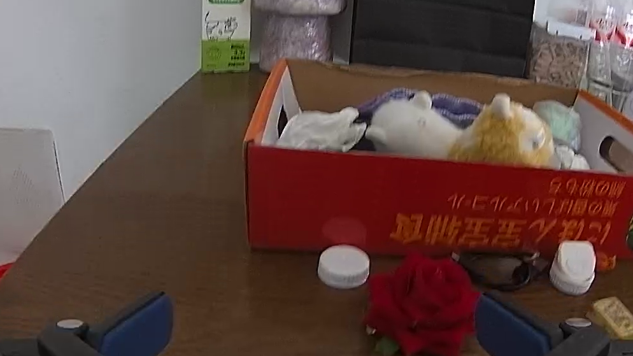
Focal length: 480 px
In image terms, the vertical direction the red cardboard box located at (383, 204) must move to reach the white cap located at (344, 267) is down.
the white plush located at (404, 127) is the destination; in depth from the camera, the red rose goes farther
Toward the red cardboard box located at (383, 204), the white plush must move in the image in this vertical direction: down.
Shifting the white cap located at (344, 267) onto where the red rose located at (422, 304) is means going, along the camera's axes, 0.04 metres right, 0.01 metres down and 0.05 metres back.
